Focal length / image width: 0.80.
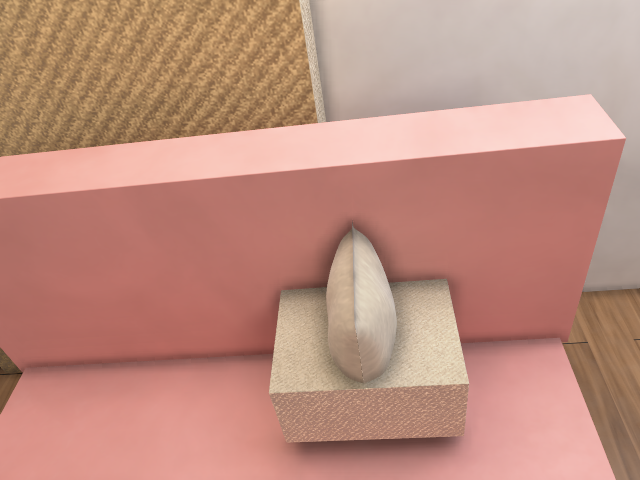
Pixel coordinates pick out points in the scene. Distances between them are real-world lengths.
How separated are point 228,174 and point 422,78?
2.164ft

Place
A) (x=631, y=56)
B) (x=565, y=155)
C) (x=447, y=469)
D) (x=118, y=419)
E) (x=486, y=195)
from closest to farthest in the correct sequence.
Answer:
(x=565, y=155), (x=486, y=195), (x=447, y=469), (x=118, y=419), (x=631, y=56)

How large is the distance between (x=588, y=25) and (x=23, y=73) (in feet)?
4.256

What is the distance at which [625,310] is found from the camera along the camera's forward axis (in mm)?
1745

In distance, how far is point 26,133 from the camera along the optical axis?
123.0cm

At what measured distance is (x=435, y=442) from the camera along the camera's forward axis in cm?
103.9

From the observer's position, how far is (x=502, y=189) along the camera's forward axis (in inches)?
36.15

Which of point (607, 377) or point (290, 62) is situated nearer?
point (290, 62)

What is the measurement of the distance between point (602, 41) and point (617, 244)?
0.709 meters

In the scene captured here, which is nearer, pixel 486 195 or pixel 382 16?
pixel 486 195

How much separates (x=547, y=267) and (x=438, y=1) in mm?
657

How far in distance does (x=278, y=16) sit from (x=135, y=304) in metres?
0.686

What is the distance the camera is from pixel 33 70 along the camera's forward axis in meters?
1.126

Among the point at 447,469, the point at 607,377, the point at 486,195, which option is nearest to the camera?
the point at 486,195

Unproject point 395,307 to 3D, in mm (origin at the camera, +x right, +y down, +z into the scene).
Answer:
(150, 134, 1031)

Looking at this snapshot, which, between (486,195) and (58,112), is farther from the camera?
(58,112)

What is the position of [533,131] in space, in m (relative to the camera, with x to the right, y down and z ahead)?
(0.369, -0.187, 0.894)

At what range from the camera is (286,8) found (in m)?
1.024

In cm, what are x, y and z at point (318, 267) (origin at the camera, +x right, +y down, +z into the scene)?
(-0.3, 5.6, 106.0)

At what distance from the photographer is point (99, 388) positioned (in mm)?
1251

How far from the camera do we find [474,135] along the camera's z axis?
91.0 cm

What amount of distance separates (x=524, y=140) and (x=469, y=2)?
503 millimetres

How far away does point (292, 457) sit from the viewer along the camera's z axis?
1056 mm
